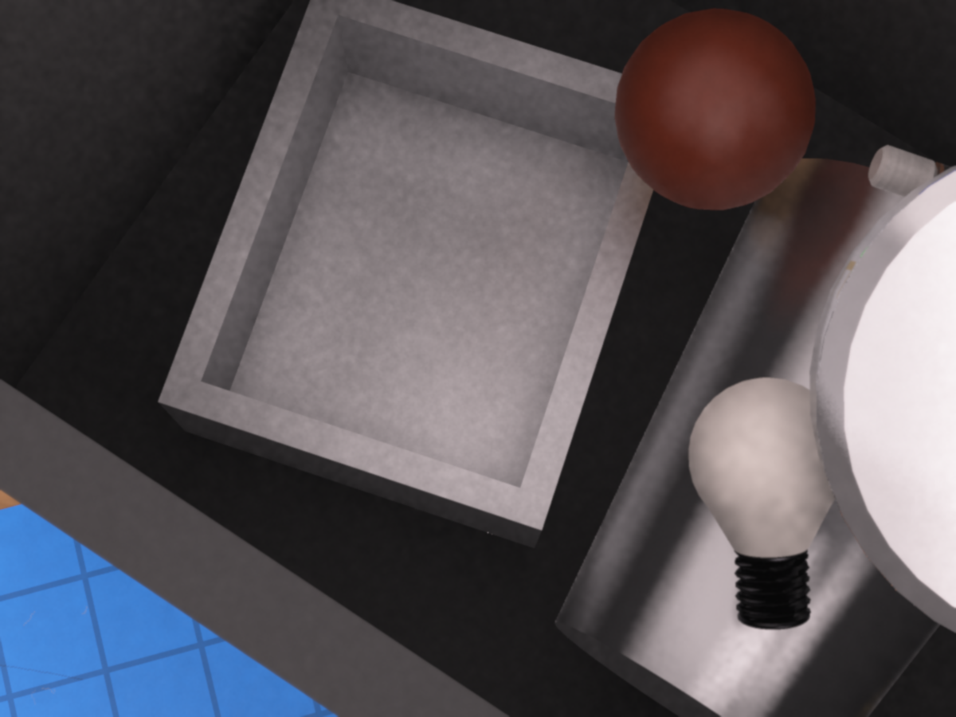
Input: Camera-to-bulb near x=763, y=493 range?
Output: 31 centimetres.
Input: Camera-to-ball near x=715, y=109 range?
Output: 33 centimetres.
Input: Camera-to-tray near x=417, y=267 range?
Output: 42 centimetres.
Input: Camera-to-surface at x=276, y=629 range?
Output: 24 centimetres.
